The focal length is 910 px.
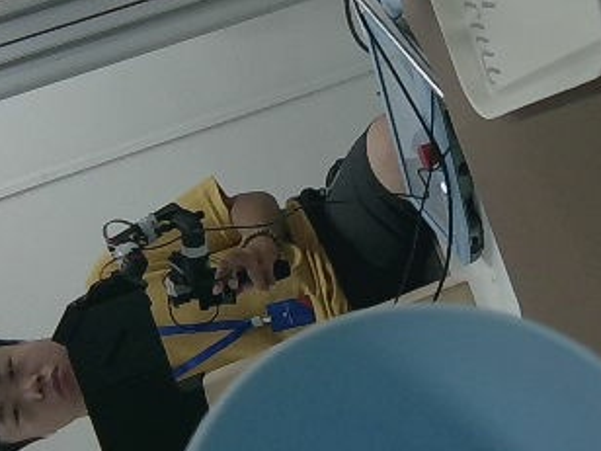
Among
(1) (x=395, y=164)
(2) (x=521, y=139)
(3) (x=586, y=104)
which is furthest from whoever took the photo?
(1) (x=395, y=164)

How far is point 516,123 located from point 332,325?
0.373m

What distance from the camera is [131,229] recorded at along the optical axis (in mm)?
1352

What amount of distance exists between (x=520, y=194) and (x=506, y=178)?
2.0 cm

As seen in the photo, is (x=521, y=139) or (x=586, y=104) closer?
(x=586, y=104)

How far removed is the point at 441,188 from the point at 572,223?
0.570 m

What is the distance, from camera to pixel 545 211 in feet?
1.799

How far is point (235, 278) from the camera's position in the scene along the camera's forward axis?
146.7 cm

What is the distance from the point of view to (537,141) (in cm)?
51.9

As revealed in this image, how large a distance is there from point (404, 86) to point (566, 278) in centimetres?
56.6

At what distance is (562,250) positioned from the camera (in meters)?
0.542

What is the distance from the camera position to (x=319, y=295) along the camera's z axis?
165.6 cm

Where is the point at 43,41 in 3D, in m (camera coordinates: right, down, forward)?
(-0.175, -0.126, 0.628)

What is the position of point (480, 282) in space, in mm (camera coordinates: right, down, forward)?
(241, 76, 1206)

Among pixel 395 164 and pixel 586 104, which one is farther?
pixel 395 164

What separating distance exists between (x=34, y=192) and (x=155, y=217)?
1218mm

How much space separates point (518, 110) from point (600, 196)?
0.091 m

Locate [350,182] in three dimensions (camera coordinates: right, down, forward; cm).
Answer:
(8.4, -7.3, 153.0)

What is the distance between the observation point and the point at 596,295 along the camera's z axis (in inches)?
20.42

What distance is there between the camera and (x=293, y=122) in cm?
255.2

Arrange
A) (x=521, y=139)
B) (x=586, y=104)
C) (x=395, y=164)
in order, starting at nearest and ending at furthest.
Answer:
1. (x=586, y=104)
2. (x=521, y=139)
3. (x=395, y=164)

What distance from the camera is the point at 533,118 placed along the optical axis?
0.509 metres
